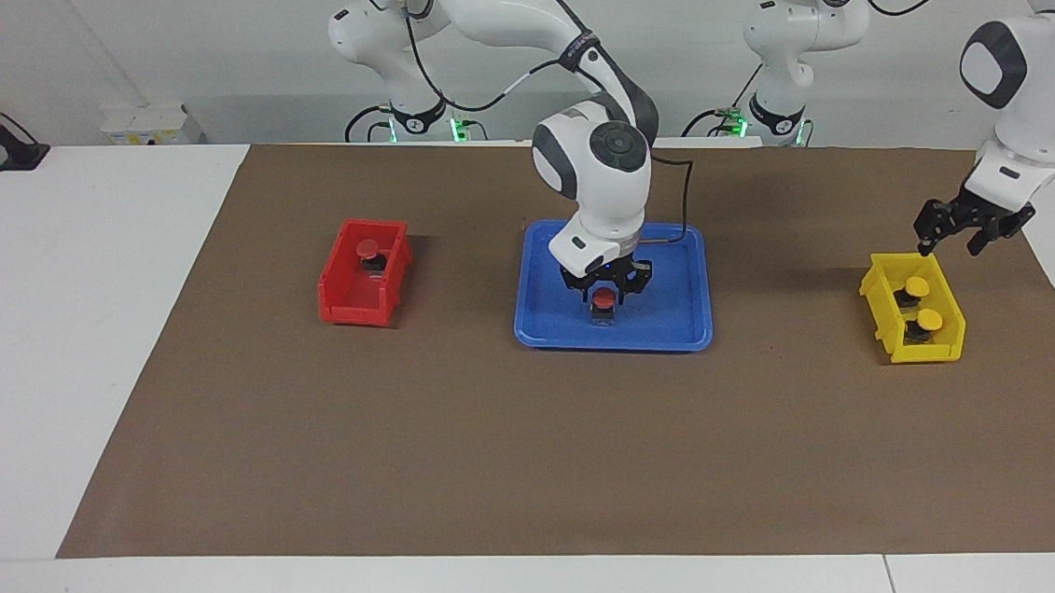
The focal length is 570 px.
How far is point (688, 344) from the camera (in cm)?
95.4
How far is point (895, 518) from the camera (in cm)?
81.7
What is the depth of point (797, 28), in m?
1.11
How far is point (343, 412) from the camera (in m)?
0.90
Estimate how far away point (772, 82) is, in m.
1.24
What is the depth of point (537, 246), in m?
1.07
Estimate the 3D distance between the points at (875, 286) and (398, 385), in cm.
82.3
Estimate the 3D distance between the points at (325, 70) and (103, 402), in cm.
119.6
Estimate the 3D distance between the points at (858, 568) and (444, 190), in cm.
95.4
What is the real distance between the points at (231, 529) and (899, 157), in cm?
138.6
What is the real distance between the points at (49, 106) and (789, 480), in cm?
240.6
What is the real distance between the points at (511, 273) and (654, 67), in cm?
106.4
